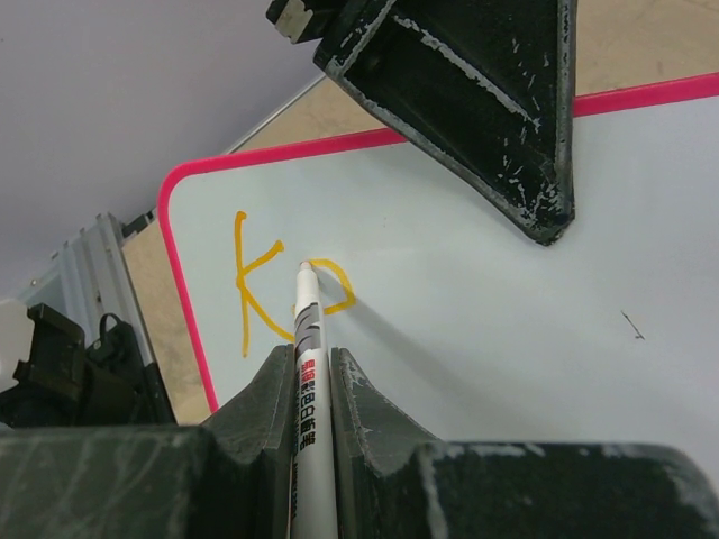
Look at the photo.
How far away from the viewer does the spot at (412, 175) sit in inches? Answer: 6.2 in
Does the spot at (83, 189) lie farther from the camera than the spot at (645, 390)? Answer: Yep
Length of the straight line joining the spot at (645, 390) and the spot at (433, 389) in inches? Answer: 2.5 in
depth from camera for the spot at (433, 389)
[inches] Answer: 6.9 in
